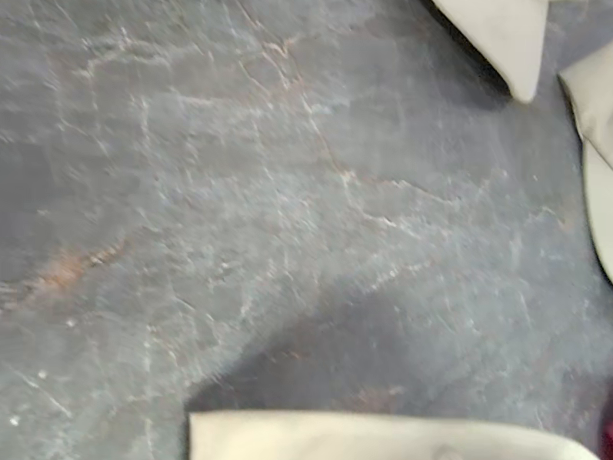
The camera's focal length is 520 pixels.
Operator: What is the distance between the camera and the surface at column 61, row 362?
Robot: 16.1 cm
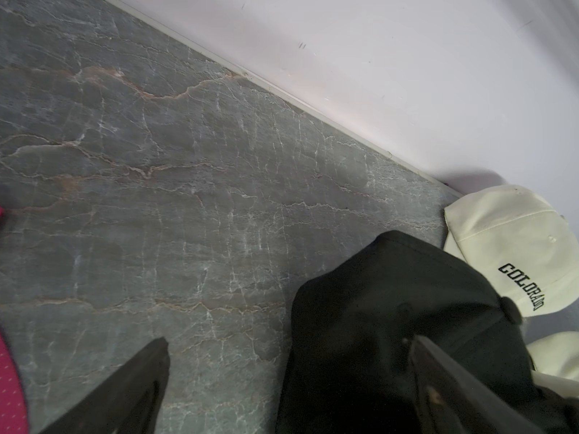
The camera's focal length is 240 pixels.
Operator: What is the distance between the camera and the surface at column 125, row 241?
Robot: 16.6 cm
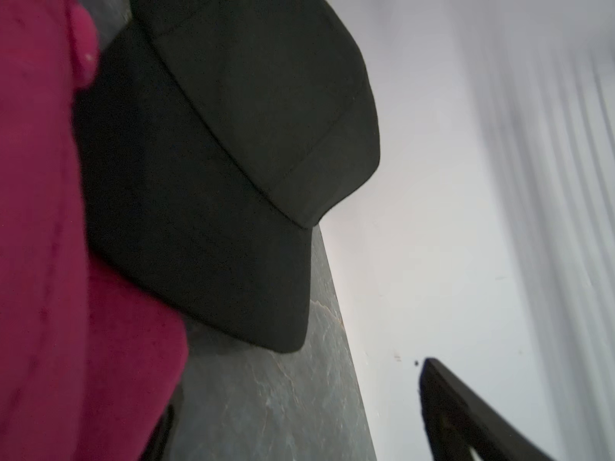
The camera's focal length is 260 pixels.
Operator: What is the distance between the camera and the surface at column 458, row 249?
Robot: 26.6 cm
